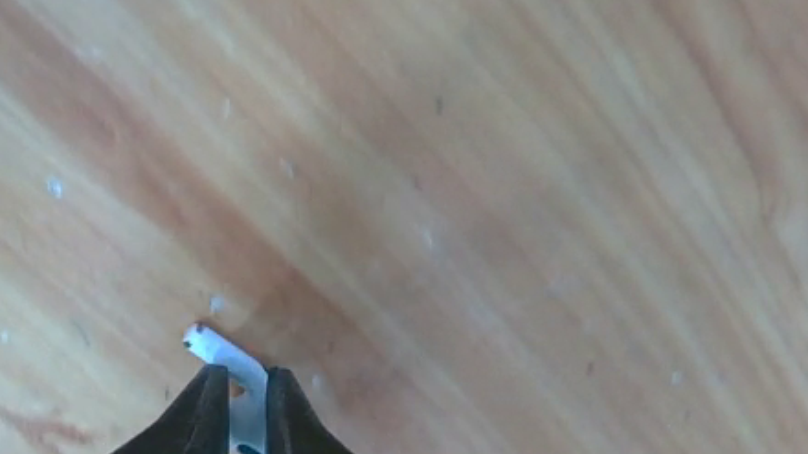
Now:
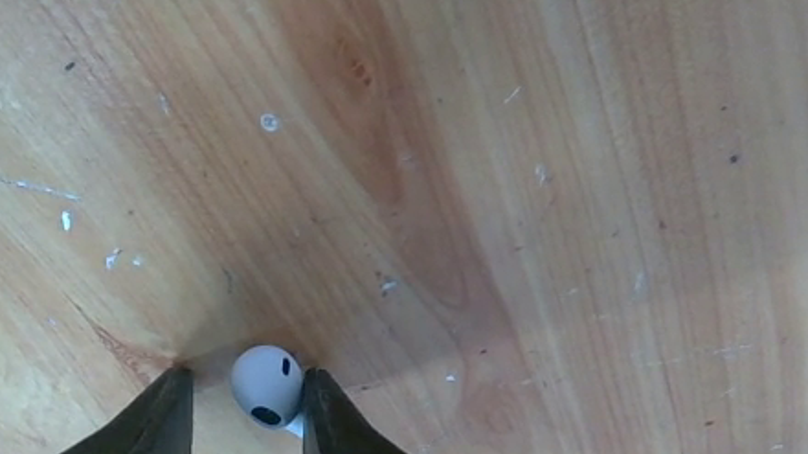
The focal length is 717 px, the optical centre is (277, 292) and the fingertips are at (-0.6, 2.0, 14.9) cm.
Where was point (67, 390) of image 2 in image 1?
out of view
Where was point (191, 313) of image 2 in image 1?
[65, 373]
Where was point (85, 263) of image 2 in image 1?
out of view
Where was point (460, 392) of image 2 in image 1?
[332, 394]
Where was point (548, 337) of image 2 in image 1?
[380, 317]
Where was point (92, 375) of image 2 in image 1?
out of view
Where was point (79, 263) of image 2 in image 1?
out of view
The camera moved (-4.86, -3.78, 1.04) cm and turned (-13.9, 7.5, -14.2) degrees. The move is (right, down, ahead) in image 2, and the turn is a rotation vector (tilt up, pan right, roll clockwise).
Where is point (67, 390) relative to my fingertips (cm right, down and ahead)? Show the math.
In image 1: out of view, so can't triangulate
Depth ≈ 15.4 cm
Right of the camera = (x − centre x) × depth ÷ focal length = (67 − 277) × 15.4 ÷ 717 = -4.5 cm
Down from the camera = (y − centre y) × depth ÷ focal length = (390 − 292) × 15.4 ÷ 717 = 2.1 cm
From the fingertips = (right, down, depth) − fingertips = (-4.5, 2.1, 15.4) − (-0.6, 2.0, 14.9) = (-3.9, 0.1, 0.5) cm
Is that point where the fingertips would close? maybe
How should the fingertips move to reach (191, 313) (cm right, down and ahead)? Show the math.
In image 1: (65, 373)
Lens distortion: small
With the camera's turn undone = (65, 373) rotated by (13.9, -7.5, 14.2) degrees = (-37, 129)
Parallax in x = -37 − 191 = -228 px
Pixels from centre = -37 − 277 = -314 px
Depth = (focal length × move right − pixels from centre × move ahead) ÷ parallax = (717 × (-4.86) − (-314) × 1.04) ÷ (-228) = (-3484.62 − (-326.56)) ÷ (-228) = -3158.06 ÷ (-228) = 13.9 cm
Right of the camera = (x − centre x) × depth ÷ focal length = (191 − 277) × 13.9 ÷ 717 = -1.7 cm
Down from the camera = (y − centre y) × depth ÷ focal length = (313 − 292) × 13.9 ÷ 717 = 0.4 cm
From the fingertips = (right, down, depth) − fingertips = (-1.7, 0.4, 13.9) − (-0.6, 2.0, 14.9) = (-1.1, -1.6, -1.0) cm
Is that point where the fingertips would close? no
